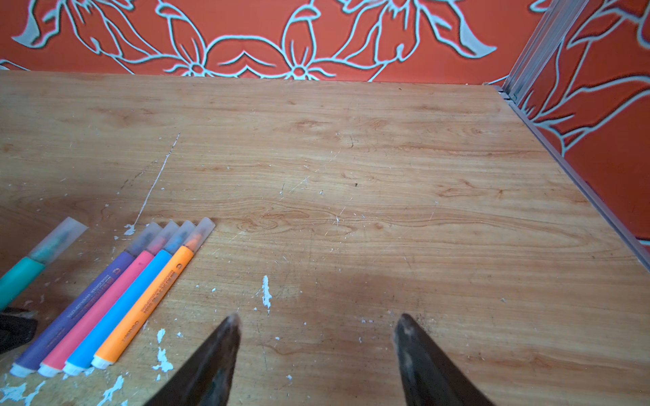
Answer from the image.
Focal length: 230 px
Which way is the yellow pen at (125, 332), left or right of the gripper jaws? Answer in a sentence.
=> The lateral correction needed for the yellow pen at (125, 332) is to the left.
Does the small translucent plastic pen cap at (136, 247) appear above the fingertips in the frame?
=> Yes.
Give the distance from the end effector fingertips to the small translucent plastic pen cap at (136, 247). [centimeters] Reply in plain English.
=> Straight-line range from the fingertips to the small translucent plastic pen cap at (136, 247): 23.0 cm.
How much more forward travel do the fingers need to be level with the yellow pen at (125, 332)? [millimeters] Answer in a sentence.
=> The forward offset of the yellow pen at (125, 332) from the gripper's fingertips along the gripper's pointing direction is 57 mm.
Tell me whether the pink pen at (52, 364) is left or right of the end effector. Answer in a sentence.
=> To center on the pink pen at (52, 364), the arm must translate left.
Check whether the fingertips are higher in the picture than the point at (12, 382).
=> Yes.
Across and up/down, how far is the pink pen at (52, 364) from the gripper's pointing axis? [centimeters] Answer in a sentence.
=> To center the pink pen at (52, 364) on the tool axis, the gripper moves 19.6 cm left and 9.4 cm down.
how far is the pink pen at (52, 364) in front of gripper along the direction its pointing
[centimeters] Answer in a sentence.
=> The gripper's remaining advance to be level with the pink pen at (52, 364) is 3.9 cm.
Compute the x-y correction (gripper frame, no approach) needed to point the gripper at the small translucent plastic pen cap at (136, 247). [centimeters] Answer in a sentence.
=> To line the gripper up with the small translucent plastic pen cap at (136, 247) in its own frame, it should move 18.2 cm left and 6.1 cm down.
